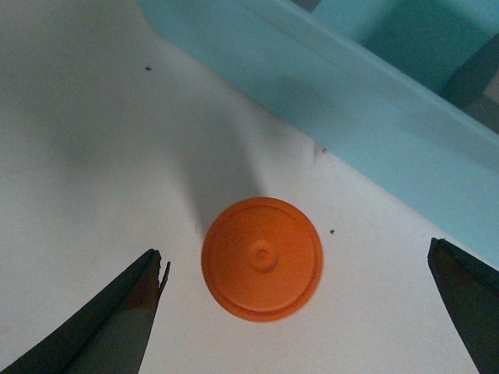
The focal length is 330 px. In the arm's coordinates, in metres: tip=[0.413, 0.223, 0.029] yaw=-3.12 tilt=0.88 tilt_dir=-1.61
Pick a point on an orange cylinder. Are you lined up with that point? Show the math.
Orange cylinder: at (262, 258)
Going straight down, the gripper lands at: (271, 261)
Error right in the image ≈ -0.003 m
Error up in the image ≈ 0.001 m
Image right, in the arm's axes = (cos(yaw), sin(yaw)) = (cos(-3.12), sin(-3.12)) = (-1.000, -0.022)
Image up, in the arm's axes = (-sin(yaw), cos(yaw)) = (0.022, -1.000)
Move = error right × image right + error up × image up = -0.003 × (-1.000, -0.022) + 0.001 × (0.022, -1.000) = (0.003, -0.001) m
New position = tip + move = (0.413, 0.223) + (0.003, -0.001) = (0.416, 0.222) m
Distance to move = √(0.003² + (-0.001)²) = 0.003 m
Lined up (within 0.02 m)? 0.003 < 0.02, so yes
